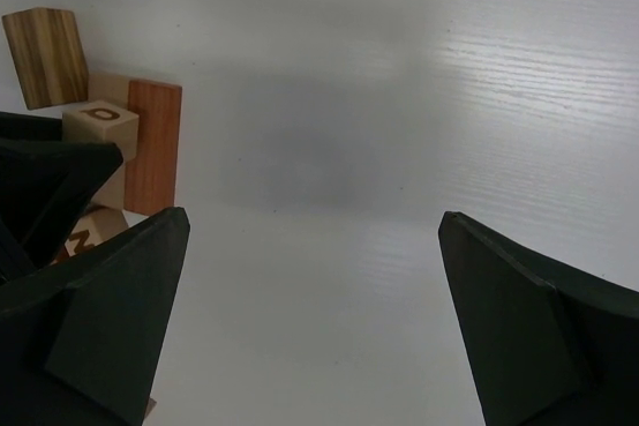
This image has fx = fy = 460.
A cursor meant for the striped brown block at 44,55 was placed on the reddish bar by mistake. Which direction, as seen in this photo, corrects it: left or right?
A) left B) right
Answer: A)
Pushing it away from the image centre, which direction does the striped brown block at 44,55 go: right or left?
A) left B) right
Answer: A)
Were the reddish bar moved across to the gripper's other side, would it appear right of the gripper in the image?
A) yes B) no
Answer: A)
Which side of the image, right or left, is farther from the pale lettered cube at 103,124?
A) left B) right
Answer: B)
If pixel rows were numbered from the bottom of the photo upward, which of the pale lettered cube at 103,124 or the striped brown block at 44,55 would sit on a lower-numbered row?
A) the striped brown block B) the pale lettered cube
Answer: B)
